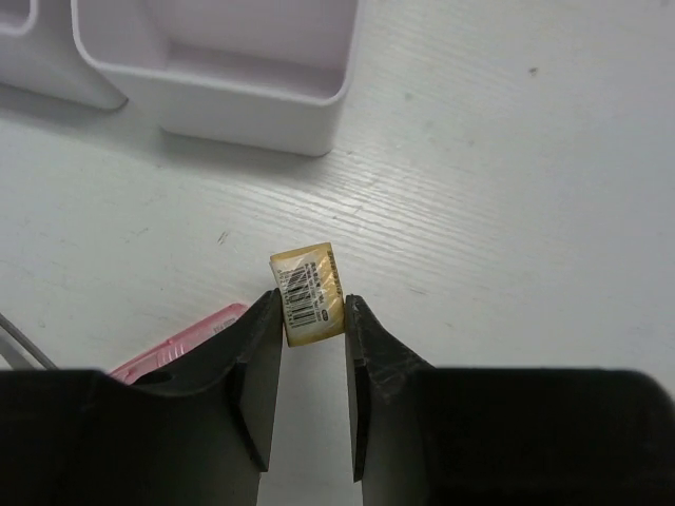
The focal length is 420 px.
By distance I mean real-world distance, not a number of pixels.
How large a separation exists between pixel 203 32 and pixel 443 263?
0.541 ft

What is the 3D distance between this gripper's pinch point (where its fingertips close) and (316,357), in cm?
7.0

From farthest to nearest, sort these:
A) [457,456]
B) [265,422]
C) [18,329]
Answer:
1. [18,329]
2. [265,422]
3. [457,456]

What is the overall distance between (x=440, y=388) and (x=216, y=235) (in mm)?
189

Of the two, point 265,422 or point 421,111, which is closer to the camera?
point 265,422

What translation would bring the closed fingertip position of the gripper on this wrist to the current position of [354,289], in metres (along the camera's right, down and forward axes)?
(0.018, 0.000, 0.064)

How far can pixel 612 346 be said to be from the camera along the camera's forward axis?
0.716 ft

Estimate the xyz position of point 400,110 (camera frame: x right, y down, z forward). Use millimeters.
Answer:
(37, -77, 218)

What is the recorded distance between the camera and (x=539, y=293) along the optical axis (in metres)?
0.217

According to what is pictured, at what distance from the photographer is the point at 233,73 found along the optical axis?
0.696 ft

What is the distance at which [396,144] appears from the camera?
0.217 meters

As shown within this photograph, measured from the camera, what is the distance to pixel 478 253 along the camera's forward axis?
0.217 metres

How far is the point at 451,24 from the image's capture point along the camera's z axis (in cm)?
22.1

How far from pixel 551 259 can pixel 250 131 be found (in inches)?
6.57

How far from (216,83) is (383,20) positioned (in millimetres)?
122

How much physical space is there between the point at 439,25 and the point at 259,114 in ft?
0.411

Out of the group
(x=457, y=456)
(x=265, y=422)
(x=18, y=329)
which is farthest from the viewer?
(x=18, y=329)

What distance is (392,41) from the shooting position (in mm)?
219

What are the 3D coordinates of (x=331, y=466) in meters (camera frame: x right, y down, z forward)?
(0.001, 0.106, 0.209)

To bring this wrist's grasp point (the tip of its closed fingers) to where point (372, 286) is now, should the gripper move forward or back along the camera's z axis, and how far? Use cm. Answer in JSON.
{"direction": "forward", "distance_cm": 6.4}

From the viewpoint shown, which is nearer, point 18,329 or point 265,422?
point 265,422

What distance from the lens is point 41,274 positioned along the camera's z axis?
0.675 ft

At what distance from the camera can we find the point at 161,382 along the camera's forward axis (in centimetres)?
7.0

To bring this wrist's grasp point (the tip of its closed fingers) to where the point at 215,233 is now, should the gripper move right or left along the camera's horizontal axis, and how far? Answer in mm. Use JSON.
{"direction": "left", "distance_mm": 53}

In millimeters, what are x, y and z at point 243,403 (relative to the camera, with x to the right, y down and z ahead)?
(-16, 28, 79)

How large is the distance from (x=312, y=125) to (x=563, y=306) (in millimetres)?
162

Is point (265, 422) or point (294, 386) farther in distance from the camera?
point (294, 386)
